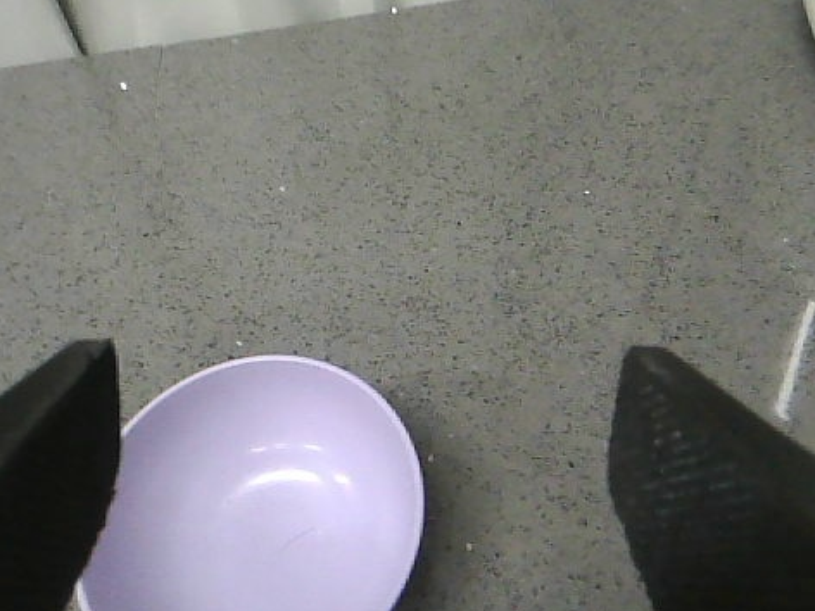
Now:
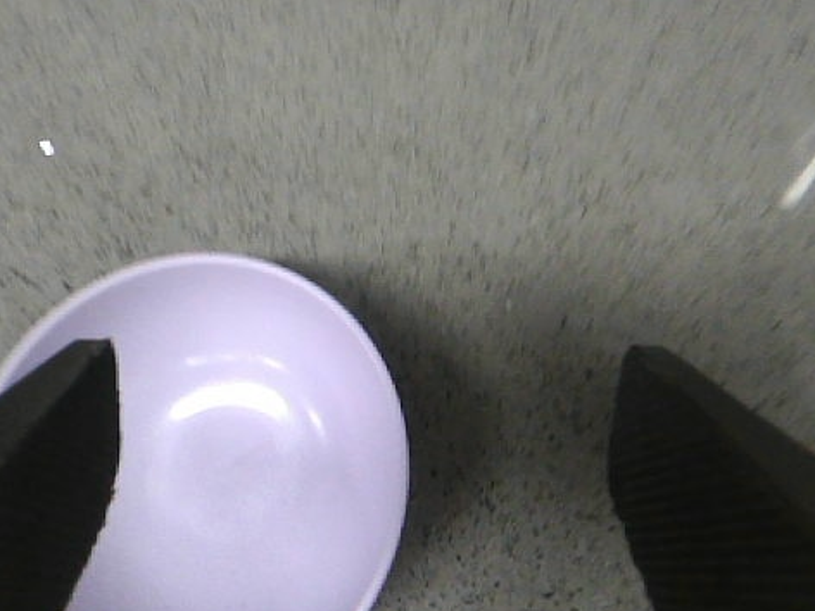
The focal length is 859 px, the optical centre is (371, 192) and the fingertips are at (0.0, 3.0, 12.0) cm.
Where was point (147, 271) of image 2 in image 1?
[215, 371]
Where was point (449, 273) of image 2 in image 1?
[455, 392]
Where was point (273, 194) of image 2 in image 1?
[313, 341]
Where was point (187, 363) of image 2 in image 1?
[249, 450]
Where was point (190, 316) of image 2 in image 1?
[251, 410]
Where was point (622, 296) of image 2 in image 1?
[593, 403]
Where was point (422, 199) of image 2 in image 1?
[430, 339]
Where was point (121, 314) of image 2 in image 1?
[196, 408]
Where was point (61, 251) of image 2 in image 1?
[144, 391]
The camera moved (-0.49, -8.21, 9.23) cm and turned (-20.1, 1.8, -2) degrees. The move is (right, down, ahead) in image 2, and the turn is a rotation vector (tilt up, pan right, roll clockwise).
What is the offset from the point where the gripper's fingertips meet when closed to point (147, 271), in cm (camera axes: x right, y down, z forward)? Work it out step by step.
Same point in image 1: (215, 371)
Lens distortion: small
Without the rotation = (215, 371) rotated by (20.1, -1.8, 2) degrees = (187, 60)
Parallax in y = 60 − 271 = -211 px
Pixels from centre = 60 − 192 = -132 px
Depth = (focal length × move down − pixels from centre × move ahead) ÷ parallax = (859 × (-8.21) − (-132) × 9.23) ÷ (-211) = (-7052.39 − (-1218.36)) ÷ (-211) = -5834.03 ÷ (-211) = 27.6 cm
Right of the camera = (x − centre x) × depth ÷ focal length = (147 − 371) × 27.6 ÷ 859 = -7.2 cm
Down from the camera = (y − centre y) × depth ÷ focal length = (271 − 192) × 27.6 ÷ 859 = 2.5 cm
From the fingertips = (right, down, depth) − fingertips = (-7.2, 2.5, 27.6) − (0.0, 3.0, 12.0) = (-7.2, -0.5, 15.6) cm
If I closed now, would that point be between the fingertips? no
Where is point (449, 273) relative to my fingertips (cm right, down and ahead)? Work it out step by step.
Same point in image 1: (455, 392)
Lens distortion: small
Without the rotation = (455, 392) rotated by (20.1, -1.8, 2) degrees = (425, 89)
Parallax in y = 89 − 273 = -184 px
Pixels from centre = 89 − 192 = -103 px
Depth = (focal length × move down − pixels from centre × move ahead) ÷ parallax = (859 × (-8.21) − (-103) × 9.23) ÷ (-184) = (-7052.39 − (-950.69)) ÷ (-184) = -6101.7 ÷ (-184) = 33.2 cm
Right of the camera = (x − centre x) × depth ÷ focal length = (449 − 371) × 33.2 ÷ 859 = 3.0 cm
Down from the camera = (y − centre y) × depth ÷ focal length = (273 − 192) × 33.2 ÷ 859 = 3.1 cm
From the fingertips = (right, down, depth) − fingertips = (3.0, 3.1, 33.2) − (0.0, 3.0, 12.0) = (3.0, 0.1, 21.2) cm
If I closed now, would that point be between the fingertips? no
